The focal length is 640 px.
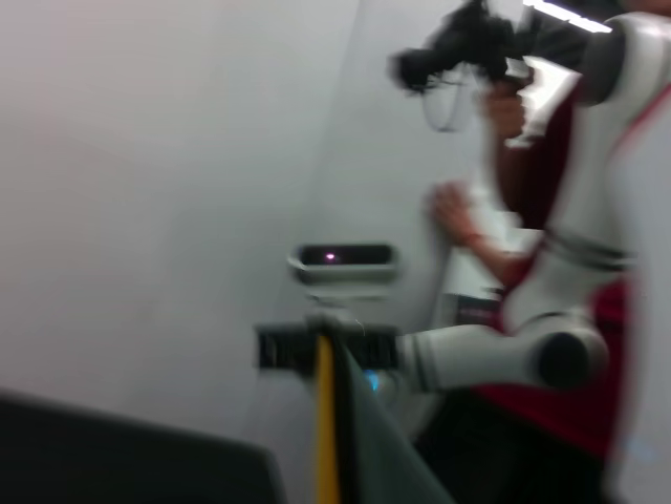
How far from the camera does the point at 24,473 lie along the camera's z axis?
67.5 centimetres

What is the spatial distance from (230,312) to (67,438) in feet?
0.833

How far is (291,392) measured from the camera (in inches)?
37.26

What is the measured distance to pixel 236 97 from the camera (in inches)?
33.22

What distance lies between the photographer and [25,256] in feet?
2.606

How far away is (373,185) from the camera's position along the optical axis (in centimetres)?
93.2

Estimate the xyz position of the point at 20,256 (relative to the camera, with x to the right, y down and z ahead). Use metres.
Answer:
(-0.378, 0.002, 0.793)

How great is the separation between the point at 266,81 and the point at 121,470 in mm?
516

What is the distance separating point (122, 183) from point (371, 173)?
0.345 m

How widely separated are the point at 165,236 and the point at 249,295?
14.2 centimetres

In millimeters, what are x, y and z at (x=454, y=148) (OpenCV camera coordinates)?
(190, -160, 963)

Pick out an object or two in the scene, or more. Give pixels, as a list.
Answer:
- towel [383,450]

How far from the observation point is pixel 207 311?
0.881m

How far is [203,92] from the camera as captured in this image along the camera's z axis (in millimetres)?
829

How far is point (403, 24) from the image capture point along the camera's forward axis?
90.0 cm
